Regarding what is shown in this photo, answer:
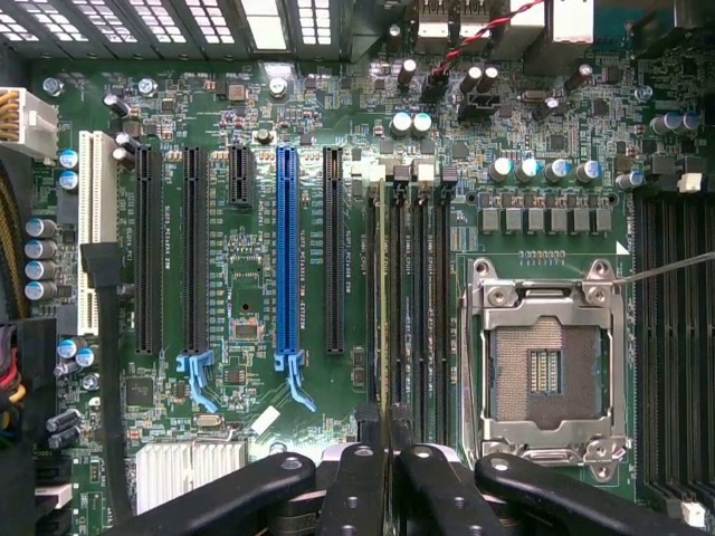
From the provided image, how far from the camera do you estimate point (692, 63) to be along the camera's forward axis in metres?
0.208

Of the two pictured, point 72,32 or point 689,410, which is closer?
point 72,32

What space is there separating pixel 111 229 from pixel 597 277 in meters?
0.220

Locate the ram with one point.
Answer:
(384, 303)

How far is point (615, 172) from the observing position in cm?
20.4

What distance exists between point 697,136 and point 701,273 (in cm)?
6.5

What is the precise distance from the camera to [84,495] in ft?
0.637

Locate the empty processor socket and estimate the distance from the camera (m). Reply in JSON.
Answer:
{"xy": [547, 374], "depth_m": 0.199}

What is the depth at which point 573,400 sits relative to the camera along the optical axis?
0.652ft

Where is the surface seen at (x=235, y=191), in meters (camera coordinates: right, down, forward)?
(-0.053, -0.036, 0.191)

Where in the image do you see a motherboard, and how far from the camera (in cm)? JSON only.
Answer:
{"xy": [246, 279], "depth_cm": 19.8}

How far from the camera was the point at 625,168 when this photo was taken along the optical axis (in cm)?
20.4

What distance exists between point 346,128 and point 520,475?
0.157 meters

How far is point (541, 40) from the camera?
0.182 metres

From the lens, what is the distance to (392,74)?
0.202 metres

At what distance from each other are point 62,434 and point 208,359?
2.72 inches

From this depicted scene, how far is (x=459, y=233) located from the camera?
0.201m

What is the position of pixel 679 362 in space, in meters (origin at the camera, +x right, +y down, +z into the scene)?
(0.150, 0.041, 0.202)

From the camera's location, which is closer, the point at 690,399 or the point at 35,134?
the point at 35,134
